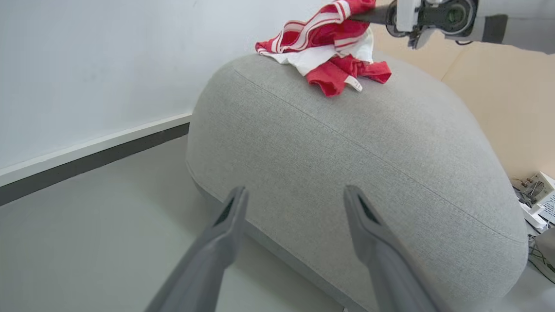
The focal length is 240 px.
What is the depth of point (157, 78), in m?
0.528
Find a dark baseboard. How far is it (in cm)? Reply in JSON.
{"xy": [76, 164], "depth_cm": 47.0}
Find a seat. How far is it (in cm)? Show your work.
Position in the image: (367, 148)
Opposite edges: (220, 68), (515, 283)
Apparent size = √((515 − 220)² + (283 − 68)²) = 365 px
True size ≈ 51.1 cm
Depth = focal length × true size ÷ apparent size = 240 × 51.1 ÷ 365 = 33.6 cm
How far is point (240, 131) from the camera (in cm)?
35.0
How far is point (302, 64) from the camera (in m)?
0.348
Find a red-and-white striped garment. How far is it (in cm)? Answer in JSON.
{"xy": [329, 42], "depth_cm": 37.1}
